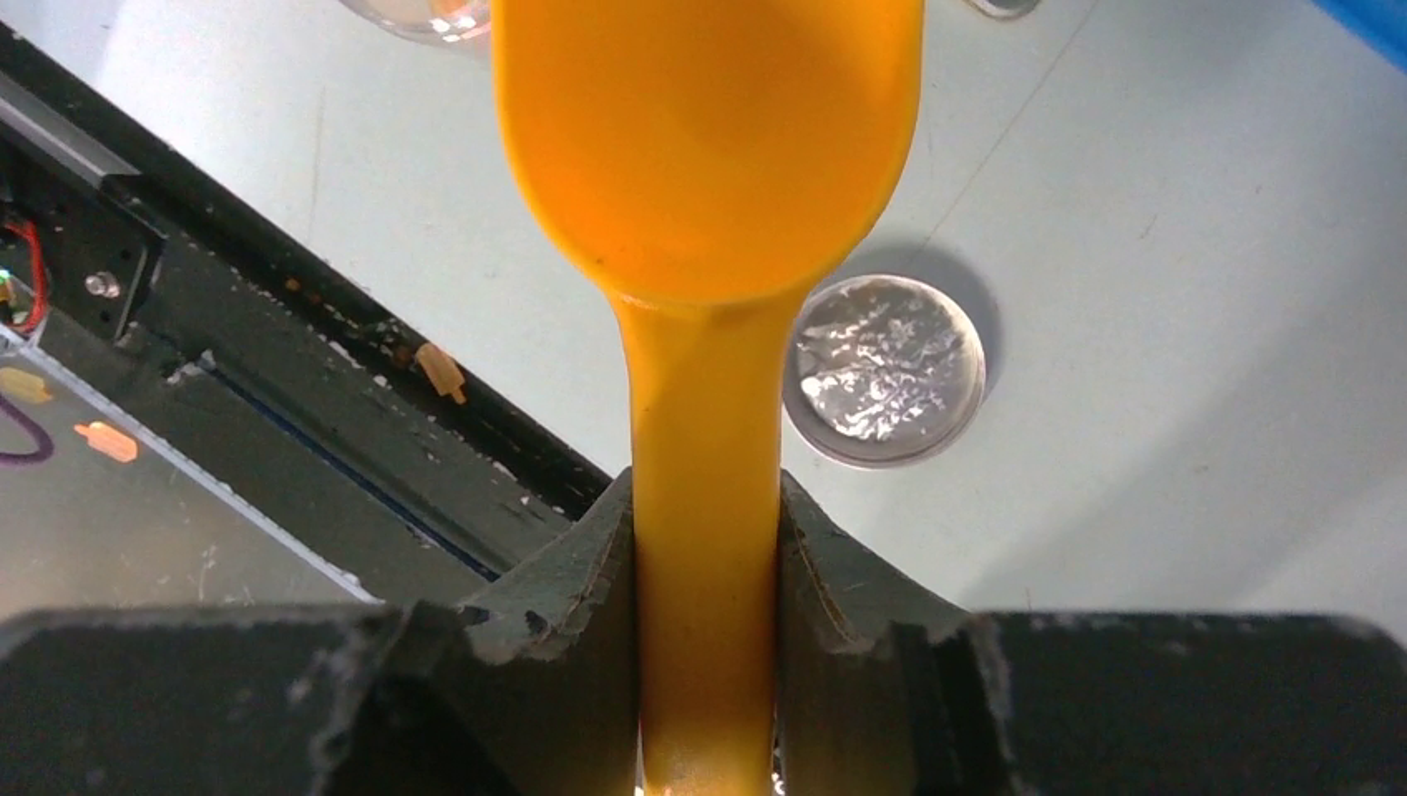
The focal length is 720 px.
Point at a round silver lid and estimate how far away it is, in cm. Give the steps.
Pixel: (886, 364)
Endpoints: (884, 274), (884, 466)
Size in the image = 466 − 274 = 192 px
True size ≈ 8.5 cm
Depth = focal length × true size ÷ size in the image = 720 × 8.5 ÷ 192 = 31.9 cm
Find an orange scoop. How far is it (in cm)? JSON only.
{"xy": [705, 120], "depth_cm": 9.2}
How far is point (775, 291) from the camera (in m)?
0.10
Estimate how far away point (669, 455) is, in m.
0.10
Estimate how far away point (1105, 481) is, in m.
0.31
